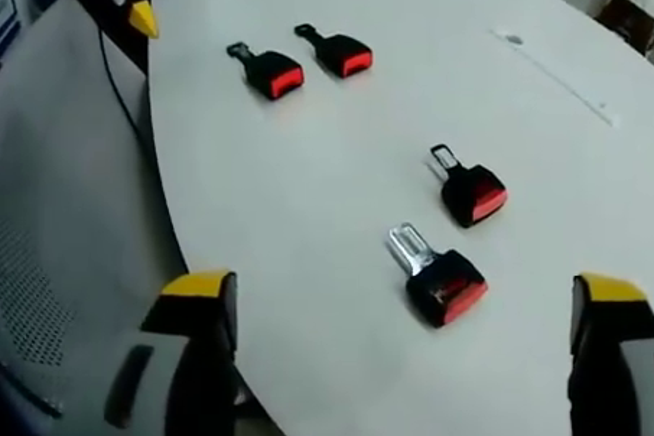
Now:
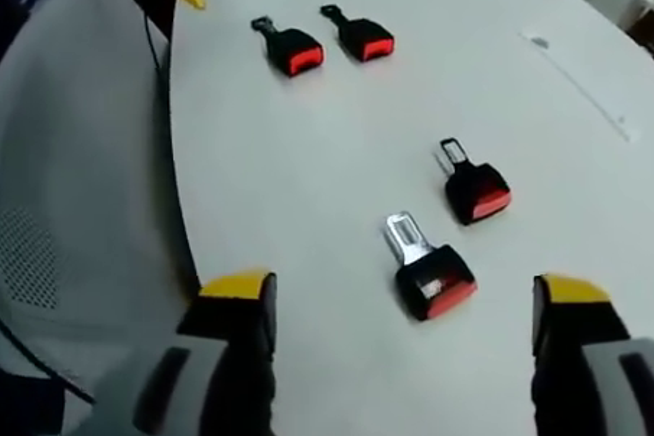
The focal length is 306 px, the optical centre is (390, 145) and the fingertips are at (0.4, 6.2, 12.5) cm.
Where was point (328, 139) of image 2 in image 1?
[318, 158]
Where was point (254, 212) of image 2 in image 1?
[251, 238]
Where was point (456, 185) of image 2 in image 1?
[452, 190]
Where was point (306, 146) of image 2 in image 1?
[297, 168]
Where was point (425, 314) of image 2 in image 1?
[441, 320]
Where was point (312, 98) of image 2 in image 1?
[297, 119]
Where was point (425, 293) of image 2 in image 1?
[438, 299]
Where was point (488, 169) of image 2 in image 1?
[481, 170]
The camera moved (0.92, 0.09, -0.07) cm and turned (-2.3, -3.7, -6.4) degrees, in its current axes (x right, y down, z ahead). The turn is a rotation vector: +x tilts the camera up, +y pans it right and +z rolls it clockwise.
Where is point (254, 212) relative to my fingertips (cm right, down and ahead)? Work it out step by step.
In image 1: (251, 238)
Lens distortion: too large to triangulate
Depth by eye ~ 23.1 cm
Right of the camera ~ -11.2 cm
Down from the camera ~ 5.6 cm
Offset = (right, down, depth) - fingertips = (-11.2, 5.6, 23.1) - (0.4, 6.2, 12.5) = (-11.6, -0.6, 10.6) cm
Between the fingers? no
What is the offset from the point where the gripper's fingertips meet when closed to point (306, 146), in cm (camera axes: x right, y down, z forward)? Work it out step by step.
In image 1: (297, 168)
Lens distortion: too large to triangulate
Depth by eye ~ 28.1 cm
Right of the camera ~ -7.9 cm
Down from the camera ~ 0.1 cm
Offset = (right, down, depth) - fingertips = (-7.9, 0.1, 28.1) - (0.4, 6.2, 12.5) = (-8.3, -6.1, 15.6) cm
Between the fingers? no
